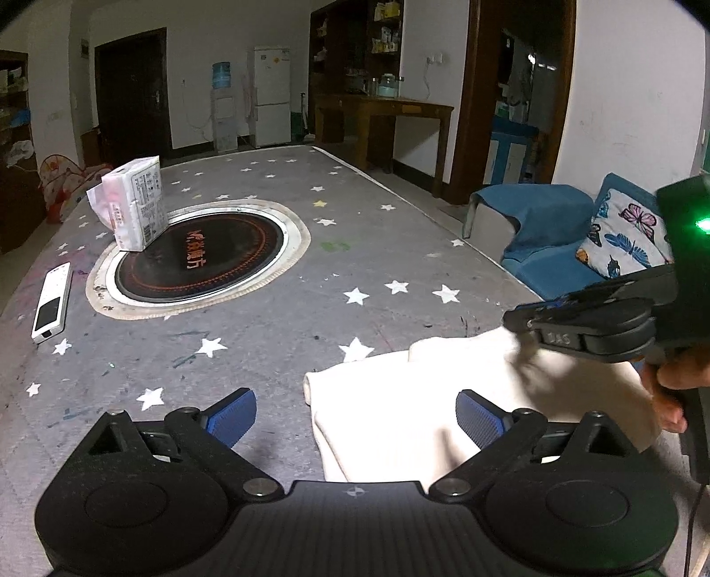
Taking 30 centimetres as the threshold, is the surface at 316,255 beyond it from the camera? yes
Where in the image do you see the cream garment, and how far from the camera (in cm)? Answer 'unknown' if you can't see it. 414,407, 21.3 centimetres
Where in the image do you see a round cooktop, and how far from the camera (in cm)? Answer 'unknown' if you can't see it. 200,262, 37.0 centimetres
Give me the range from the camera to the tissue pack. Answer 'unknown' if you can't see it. about 34.9 centimetres
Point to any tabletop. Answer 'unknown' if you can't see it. 337,275
